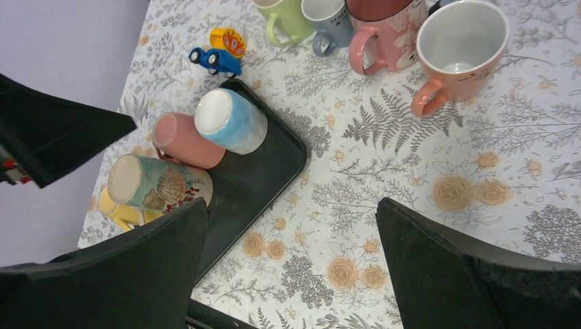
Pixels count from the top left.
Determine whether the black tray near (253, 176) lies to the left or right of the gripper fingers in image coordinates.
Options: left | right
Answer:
left
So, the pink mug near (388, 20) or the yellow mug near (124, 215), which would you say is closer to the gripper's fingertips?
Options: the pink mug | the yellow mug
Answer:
the pink mug
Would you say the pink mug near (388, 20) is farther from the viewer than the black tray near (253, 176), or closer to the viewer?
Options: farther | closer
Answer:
closer
